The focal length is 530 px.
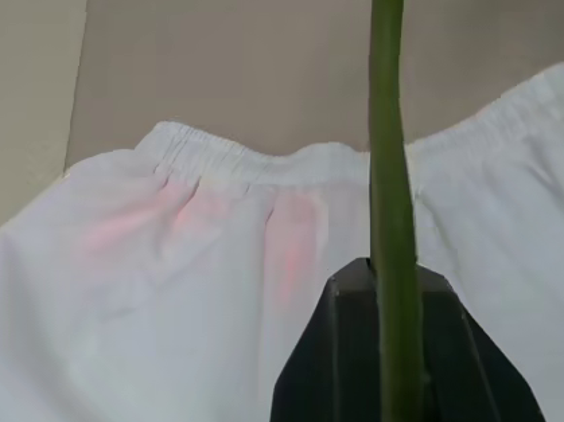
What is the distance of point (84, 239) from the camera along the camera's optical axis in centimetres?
29.2

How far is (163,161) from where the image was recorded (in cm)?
30.5

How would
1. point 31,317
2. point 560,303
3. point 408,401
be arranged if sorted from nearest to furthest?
point 408,401, point 560,303, point 31,317

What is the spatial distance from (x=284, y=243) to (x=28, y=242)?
0.148 m

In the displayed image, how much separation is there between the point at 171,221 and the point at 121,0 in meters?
0.225

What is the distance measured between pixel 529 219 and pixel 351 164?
0.090 m

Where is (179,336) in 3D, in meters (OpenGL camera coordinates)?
(-0.047, -0.059, -0.248)

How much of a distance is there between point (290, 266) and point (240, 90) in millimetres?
138

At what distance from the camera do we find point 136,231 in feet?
0.935

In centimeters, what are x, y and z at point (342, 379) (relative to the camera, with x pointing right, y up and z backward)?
(0.7, -2.0, -6.2)

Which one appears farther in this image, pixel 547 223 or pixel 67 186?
pixel 67 186

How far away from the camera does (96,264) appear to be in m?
0.282

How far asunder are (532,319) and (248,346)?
0.124 metres

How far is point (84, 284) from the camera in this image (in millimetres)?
278

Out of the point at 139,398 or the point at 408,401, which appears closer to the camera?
the point at 408,401

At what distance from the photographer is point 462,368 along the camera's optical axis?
0.062m

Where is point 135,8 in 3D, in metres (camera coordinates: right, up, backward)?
(-0.108, 0.149, -0.413)

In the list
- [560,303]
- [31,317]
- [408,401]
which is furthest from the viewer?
[31,317]

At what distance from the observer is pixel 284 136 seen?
12.35 inches

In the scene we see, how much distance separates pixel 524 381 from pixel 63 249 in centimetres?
27.3

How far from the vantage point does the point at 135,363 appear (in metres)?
0.249

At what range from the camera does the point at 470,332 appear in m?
0.067
